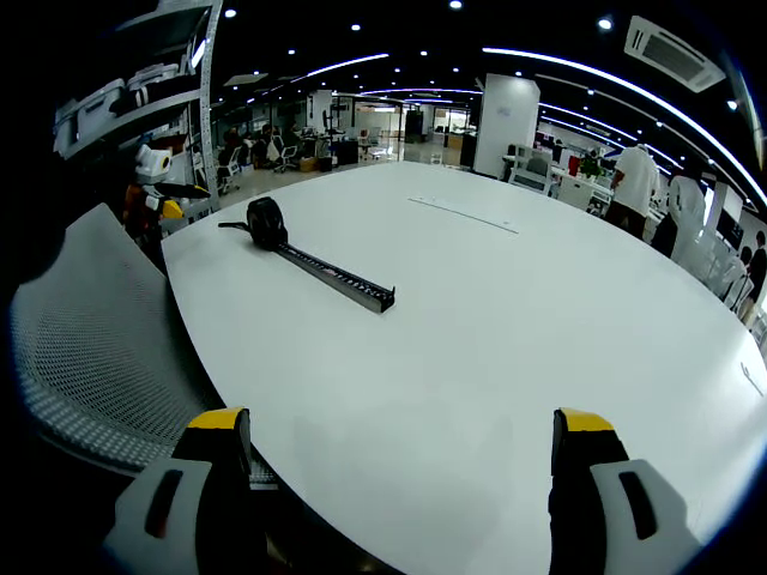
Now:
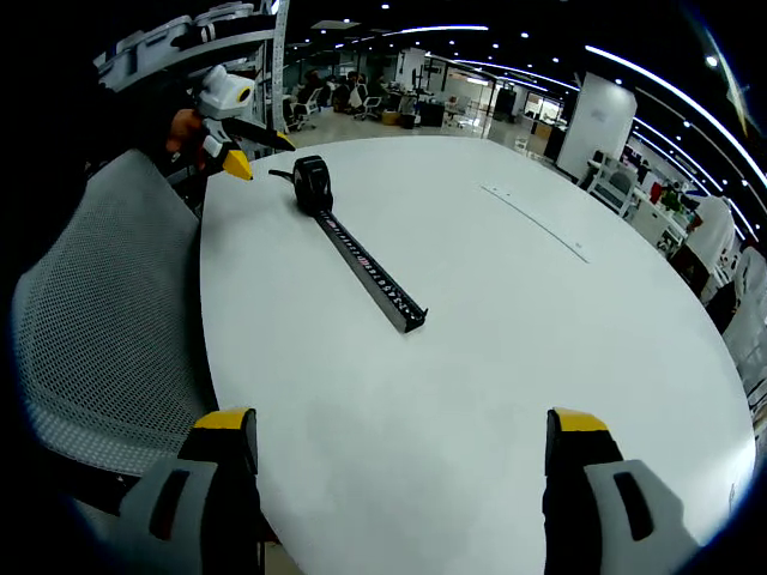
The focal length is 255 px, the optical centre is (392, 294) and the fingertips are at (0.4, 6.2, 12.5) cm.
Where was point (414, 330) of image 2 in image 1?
[388, 309]
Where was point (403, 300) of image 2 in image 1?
[372, 288]
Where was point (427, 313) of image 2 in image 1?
[394, 291]
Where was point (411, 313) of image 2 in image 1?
[382, 295]
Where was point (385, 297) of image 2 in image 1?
[356, 291]
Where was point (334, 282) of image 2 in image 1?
[305, 291]
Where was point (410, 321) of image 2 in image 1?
[383, 302]
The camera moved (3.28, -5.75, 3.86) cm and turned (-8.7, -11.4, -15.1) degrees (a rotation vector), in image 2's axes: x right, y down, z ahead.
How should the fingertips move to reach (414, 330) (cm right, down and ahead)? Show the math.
Same point in image 1: (388, 309)
Lens distortion: small
Corrected for the turn = (388, 309) rotated by (8.7, 11.4, 15.1) degrees = (440, 276)
Disparity in y = 276 - 330 = -54 px
Pixels from centre = 276 - 294 = -18 px
Depth = (focal length × move down - pixels from centre × move ahead) / disparity = (255 × (-5.75) - (-18) × 3.86) / (-54) = (-1466.25 - (-69.48)) / (-54) = -1396.77 / (-54) = 25.9 cm
Right of the camera = (x - centre x) × depth / focal length = (414 - 392) × 25.9 / 255 = 2.2 cm
Down from the camera = (y - centre y) × depth / focal length = (330 - 294) × 25.9 / 255 = 3.7 cm
Offset = (right, down, depth) - fingertips = (2.2, 3.7, 25.9) - (0.4, 6.2, 12.5) = (1.8, -2.5, 13.4) cm
Between the fingers? no
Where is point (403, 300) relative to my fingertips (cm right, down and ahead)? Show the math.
Same point in image 1: (372, 288)
Lens distortion: small
Corrected for the turn = (372, 288) rotated by (8.7, 11.4, 15.1) degrees = (430, 251)
Disparity in y = 251 - 300 = -49 px
Pixels from centre = 251 - 294 = -43 px
Depth = (focal length × move down - pixels from centre × move ahead) / disparity = (255 × (-5.75) - (-43) × 3.86) / (-49) = (-1466.25 - (-165.98)) / (-49) = -1300.27 / (-49) = 26.5 cm
Right of the camera = (x - centre x) × depth / focal length = (403 - 392) × 26.5 / 255 = 1.1 cm
Down from the camera = (y - centre y) × depth / focal length = (300 - 294) × 26.5 / 255 = 0.6 cm
Offset = (right, down, depth) - fingertips = (1.1, 0.6, 26.5) - (0.4, 6.2, 12.5) = (0.7, -5.6, 14.0) cm
Between the fingers? no
